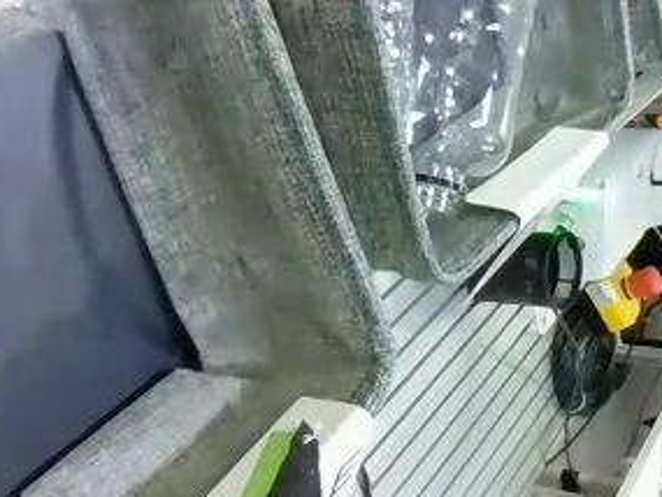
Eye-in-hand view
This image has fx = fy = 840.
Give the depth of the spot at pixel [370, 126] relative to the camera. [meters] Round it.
0.39

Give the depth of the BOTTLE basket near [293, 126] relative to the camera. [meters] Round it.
0.33

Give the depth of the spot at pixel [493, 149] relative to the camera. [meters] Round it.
0.55

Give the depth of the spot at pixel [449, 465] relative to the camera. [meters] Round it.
0.86

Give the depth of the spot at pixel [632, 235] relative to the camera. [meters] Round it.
0.93

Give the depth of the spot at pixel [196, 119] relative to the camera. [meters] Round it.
0.36

